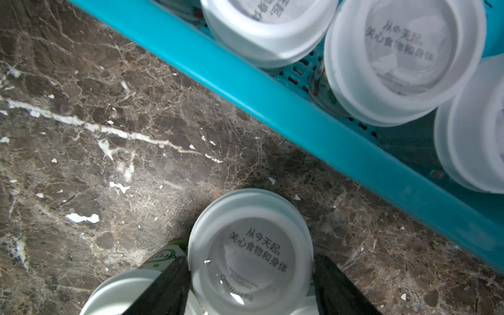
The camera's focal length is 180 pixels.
On a centred gripper, which side is a bumper pad against the turquoise basket @ column 457, row 223 least needed, right or left? Return JSON. Answer: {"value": "left"}
Which border of the frame, left or right, lies nearest the turquoise basket @ column 457, row 223? Return JSON. Answer: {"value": "right"}
